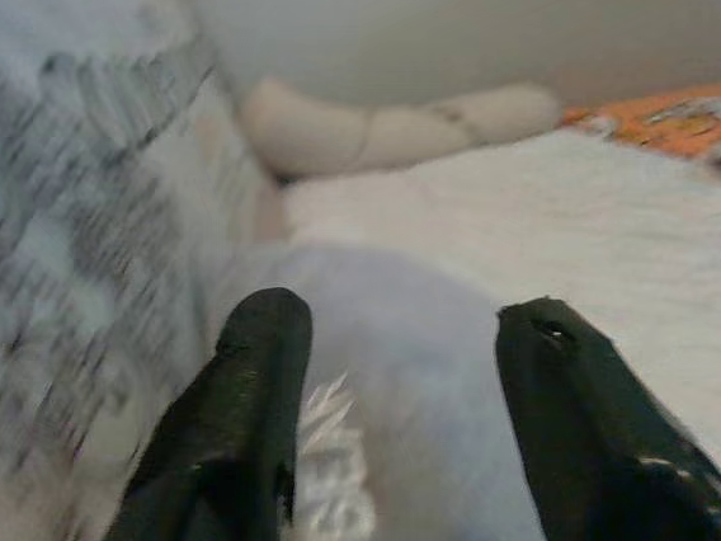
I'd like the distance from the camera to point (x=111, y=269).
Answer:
about 21.8 cm
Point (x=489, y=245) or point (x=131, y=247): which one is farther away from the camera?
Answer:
point (x=489, y=245)
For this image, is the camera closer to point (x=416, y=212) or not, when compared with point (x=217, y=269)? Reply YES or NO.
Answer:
NO
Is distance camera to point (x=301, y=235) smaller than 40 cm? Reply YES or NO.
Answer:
NO
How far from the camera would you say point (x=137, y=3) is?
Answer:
about 49.8 cm
